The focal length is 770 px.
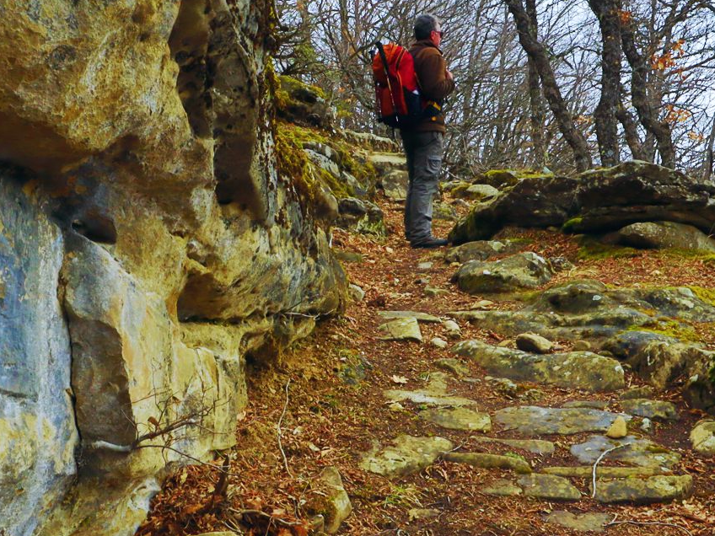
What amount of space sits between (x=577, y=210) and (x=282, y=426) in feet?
22.2

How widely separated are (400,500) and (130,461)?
6.02 feet

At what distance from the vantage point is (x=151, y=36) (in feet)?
11.7

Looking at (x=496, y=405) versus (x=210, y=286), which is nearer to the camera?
(x=210, y=286)

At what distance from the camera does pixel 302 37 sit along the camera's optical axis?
10.2 metres

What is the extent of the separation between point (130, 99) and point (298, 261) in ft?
9.58

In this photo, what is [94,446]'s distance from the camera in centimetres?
369

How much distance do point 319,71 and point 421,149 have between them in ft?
6.18

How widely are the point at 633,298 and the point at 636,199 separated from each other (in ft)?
8.56

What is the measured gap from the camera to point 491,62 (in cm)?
2399

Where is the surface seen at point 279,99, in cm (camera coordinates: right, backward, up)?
(-68, -643, 143)

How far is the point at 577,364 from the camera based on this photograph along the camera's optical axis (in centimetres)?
718

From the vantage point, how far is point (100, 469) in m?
3.73

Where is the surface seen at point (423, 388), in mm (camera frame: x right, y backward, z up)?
(516, -6784, -1024)

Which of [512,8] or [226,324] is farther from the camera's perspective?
[512,8]

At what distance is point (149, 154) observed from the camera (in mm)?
3974

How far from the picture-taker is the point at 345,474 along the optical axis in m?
5.09

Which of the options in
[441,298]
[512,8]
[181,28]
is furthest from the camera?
[512,8]

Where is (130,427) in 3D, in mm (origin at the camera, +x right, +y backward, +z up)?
(-1149, -3750, -806)

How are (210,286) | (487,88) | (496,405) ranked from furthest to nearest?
(487,88) → (496,405) → (210,286)

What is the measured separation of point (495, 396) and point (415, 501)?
80.2 inches

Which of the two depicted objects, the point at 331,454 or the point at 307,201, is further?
the point at 307,201

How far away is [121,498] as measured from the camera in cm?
396
